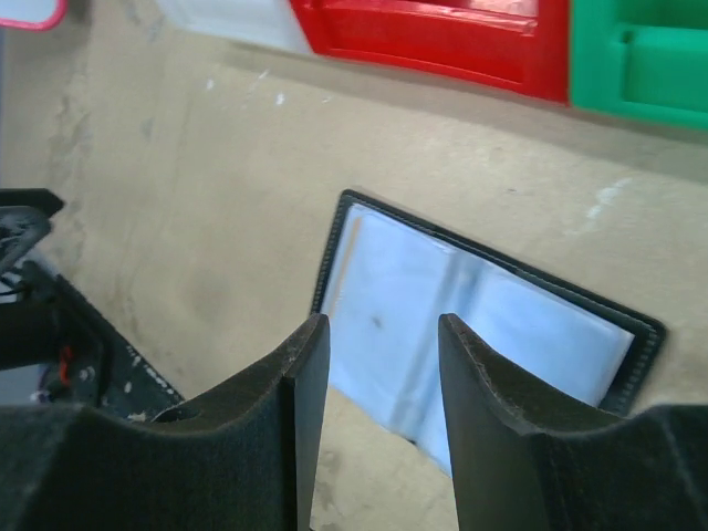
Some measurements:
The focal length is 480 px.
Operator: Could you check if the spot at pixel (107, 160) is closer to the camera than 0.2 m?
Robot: No.
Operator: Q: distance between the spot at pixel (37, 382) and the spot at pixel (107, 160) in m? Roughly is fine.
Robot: ~0.30 m.
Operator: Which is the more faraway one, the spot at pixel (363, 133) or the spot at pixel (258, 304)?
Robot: The spot at pixel (258, 304).
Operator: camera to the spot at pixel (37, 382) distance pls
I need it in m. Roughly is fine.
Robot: ~0.56 m.
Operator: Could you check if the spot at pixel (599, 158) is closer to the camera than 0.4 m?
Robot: Yes.
